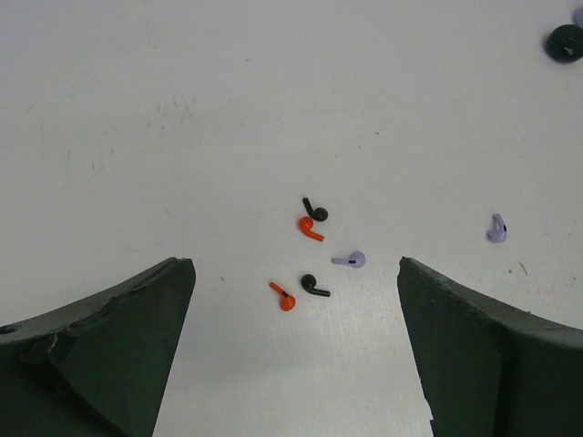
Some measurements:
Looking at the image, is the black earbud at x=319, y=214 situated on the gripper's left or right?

From what I can see, right.

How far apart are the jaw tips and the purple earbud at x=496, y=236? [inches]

roughly 12.6 inches

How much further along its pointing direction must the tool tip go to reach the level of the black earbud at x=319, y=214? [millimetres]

It's 163 millimetres.

